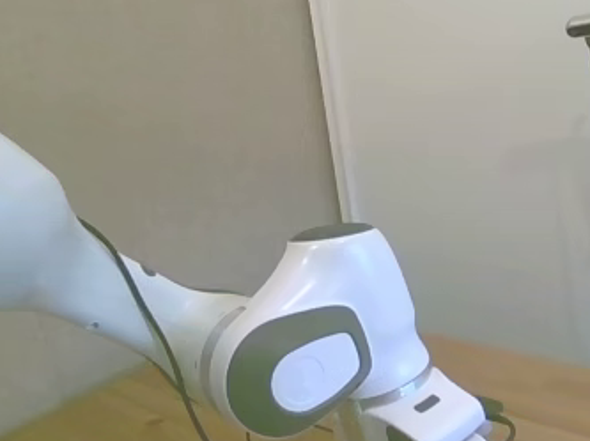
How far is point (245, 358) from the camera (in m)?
0.464
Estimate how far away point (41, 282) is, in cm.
43.6
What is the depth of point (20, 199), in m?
0.383
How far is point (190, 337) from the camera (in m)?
0.534
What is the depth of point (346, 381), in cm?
49.2
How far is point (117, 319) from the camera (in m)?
0.523
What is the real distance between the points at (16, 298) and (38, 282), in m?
0.015
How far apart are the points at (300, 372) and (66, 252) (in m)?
0.174
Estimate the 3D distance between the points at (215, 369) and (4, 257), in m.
0.157
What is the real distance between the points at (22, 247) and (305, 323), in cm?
18.3
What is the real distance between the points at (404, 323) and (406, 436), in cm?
8.4
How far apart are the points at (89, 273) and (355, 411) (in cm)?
22.4
